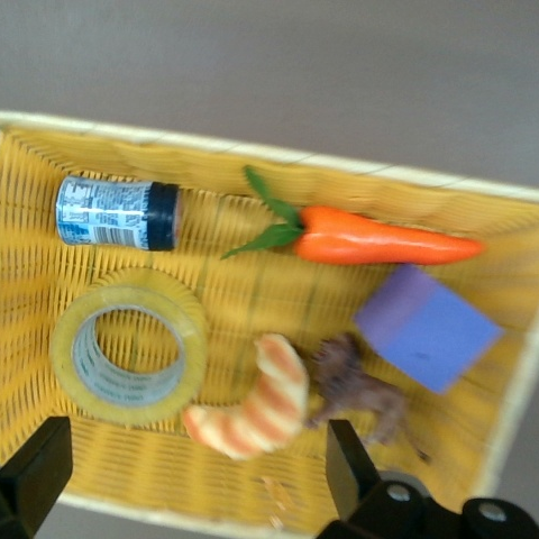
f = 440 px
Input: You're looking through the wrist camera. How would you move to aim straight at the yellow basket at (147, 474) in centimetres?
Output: left: 5.7 centimetres, down: 13.1 centimetres
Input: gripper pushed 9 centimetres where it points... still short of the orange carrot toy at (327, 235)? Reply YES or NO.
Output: YES
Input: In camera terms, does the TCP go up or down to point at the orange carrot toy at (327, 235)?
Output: up
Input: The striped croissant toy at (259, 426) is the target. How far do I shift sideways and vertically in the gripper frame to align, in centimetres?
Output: right: 3.5 centimetres, down: 8.4 centimetres
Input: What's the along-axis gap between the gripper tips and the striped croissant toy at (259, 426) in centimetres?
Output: 17.2 centimetres
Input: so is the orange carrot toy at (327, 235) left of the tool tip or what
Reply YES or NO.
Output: NO
